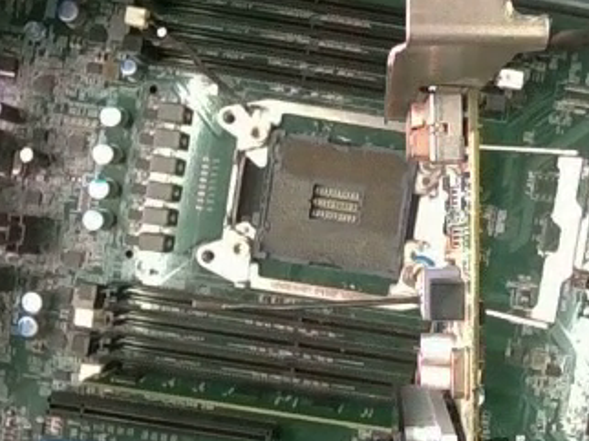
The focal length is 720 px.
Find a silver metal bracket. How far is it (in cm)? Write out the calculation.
Position in the image: (465, 28)
Edges: (406, 32), (547, 32)
Size in the image = 547 - 406 = 141 px
True size ≈ 2.4 cm
Distance from the camera = focal length × true size / size in the image = 720 × 2.4 / 141 = 12.3 cm
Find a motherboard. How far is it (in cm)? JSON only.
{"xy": [205, 238], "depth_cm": 28.9}
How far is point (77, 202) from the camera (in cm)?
28.8
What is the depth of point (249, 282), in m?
0.288
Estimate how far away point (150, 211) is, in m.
0.283
